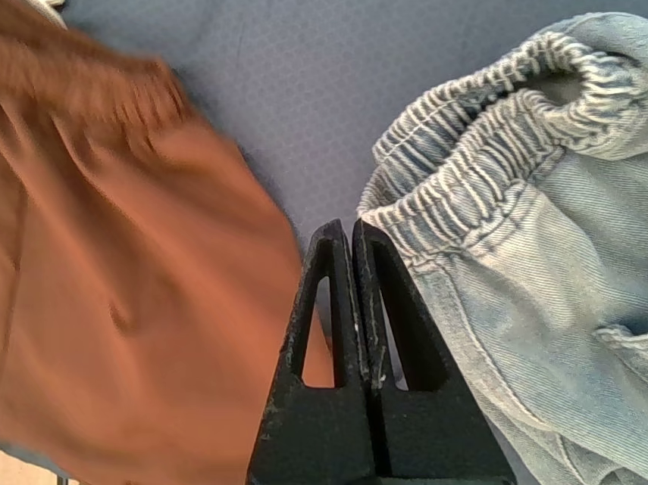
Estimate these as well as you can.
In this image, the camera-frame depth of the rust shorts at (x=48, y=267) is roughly 0.336m.
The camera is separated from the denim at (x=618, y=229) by 0.254m.
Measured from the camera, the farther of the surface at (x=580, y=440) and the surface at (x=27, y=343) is the surface at (x=27, y=343).
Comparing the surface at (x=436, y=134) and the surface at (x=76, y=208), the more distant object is the surface at (x=76, y=208).
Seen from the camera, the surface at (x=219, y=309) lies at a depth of 0.323m.
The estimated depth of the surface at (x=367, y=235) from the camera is 0.118m.
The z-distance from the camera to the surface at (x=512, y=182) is 0.248m.
